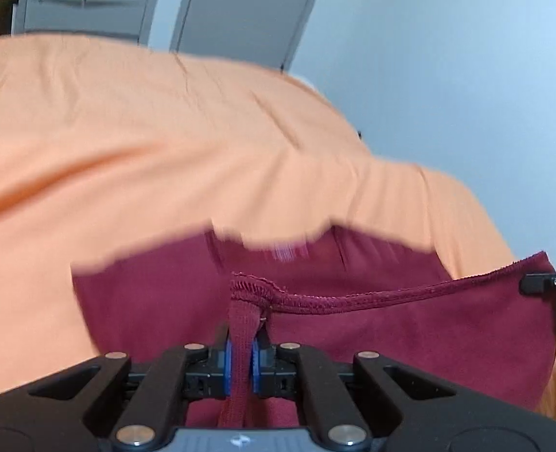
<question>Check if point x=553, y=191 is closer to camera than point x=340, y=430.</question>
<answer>No</answer>
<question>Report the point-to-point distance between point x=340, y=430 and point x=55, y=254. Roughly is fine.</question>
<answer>12 in</answer>
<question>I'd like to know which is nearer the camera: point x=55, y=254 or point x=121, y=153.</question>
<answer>Point x=55, y=254</answer>
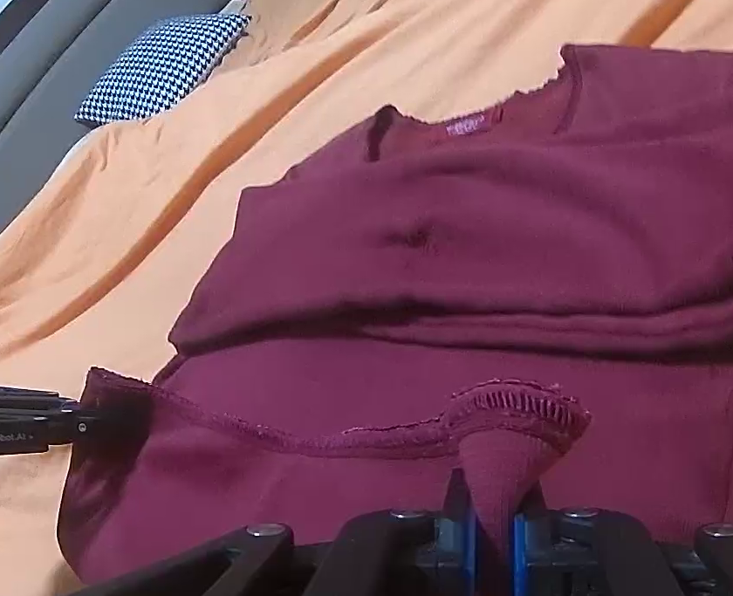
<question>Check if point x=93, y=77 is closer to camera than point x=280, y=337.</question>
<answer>No</answer>
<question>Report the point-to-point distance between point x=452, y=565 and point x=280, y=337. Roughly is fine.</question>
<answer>13 in</answer>
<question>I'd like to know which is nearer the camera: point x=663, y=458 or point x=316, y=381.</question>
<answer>Point x=663, y=458</answer>
